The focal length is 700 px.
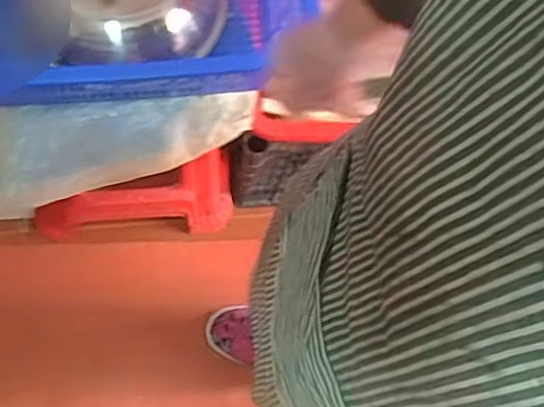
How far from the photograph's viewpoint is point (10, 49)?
3.206ft

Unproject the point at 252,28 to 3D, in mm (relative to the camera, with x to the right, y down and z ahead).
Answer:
(-30, -247, 993)

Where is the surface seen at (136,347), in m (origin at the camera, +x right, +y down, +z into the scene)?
(-0.265, 0.283, 1.334)

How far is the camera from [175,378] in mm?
1329

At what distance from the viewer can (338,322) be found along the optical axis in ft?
1.45

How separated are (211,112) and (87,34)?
0.20 m

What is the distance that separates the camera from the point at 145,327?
1346mm

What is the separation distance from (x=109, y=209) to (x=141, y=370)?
0.33 m

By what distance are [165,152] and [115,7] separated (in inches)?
8.31

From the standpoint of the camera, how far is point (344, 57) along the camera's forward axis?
63.0 cm

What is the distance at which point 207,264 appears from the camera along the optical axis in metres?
1.40

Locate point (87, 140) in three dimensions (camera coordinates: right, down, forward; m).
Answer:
(-0.252, -0.087, 0.924)

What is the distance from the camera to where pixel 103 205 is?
3.977 feet

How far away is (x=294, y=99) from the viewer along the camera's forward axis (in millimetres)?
704

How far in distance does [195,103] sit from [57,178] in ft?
0.71

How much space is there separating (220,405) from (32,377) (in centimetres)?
36.3

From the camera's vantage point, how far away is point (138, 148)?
94.8cm
